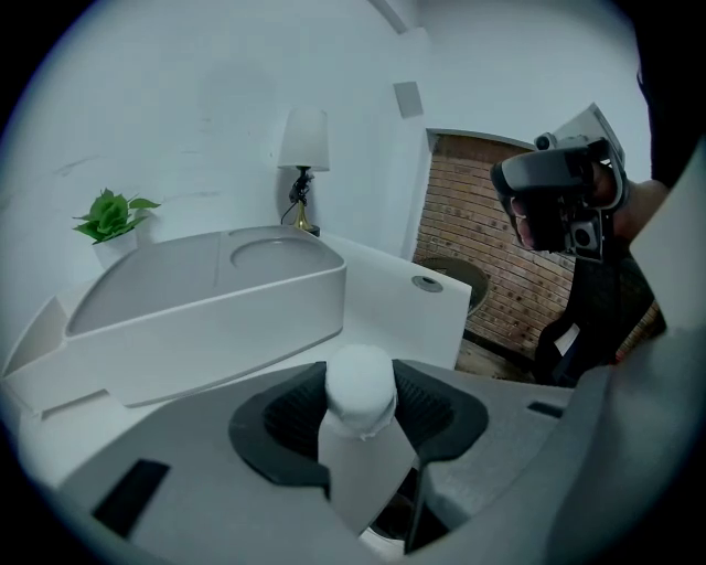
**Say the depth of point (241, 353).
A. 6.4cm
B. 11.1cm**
B

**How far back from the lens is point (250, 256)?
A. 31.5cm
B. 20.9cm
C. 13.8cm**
C

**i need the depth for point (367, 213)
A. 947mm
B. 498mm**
A

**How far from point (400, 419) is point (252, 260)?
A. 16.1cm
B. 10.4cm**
A

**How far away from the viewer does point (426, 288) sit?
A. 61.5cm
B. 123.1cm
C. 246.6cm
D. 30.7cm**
D

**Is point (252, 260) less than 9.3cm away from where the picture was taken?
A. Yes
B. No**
B

